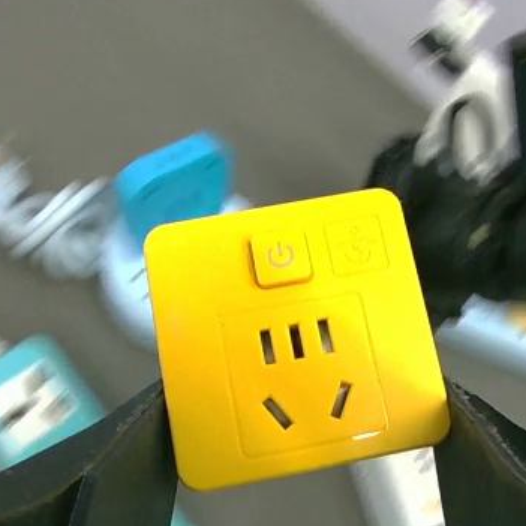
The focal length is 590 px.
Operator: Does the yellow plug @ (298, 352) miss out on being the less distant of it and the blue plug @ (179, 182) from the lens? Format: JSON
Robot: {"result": "no"}
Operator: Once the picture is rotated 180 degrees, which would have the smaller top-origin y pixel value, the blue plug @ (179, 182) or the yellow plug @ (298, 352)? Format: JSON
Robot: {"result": "the yellow plug"}
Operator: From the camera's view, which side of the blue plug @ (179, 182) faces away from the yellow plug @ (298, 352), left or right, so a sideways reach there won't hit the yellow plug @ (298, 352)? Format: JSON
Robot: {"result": "left"}
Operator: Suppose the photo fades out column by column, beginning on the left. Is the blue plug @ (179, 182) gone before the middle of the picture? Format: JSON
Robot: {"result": "yes"}
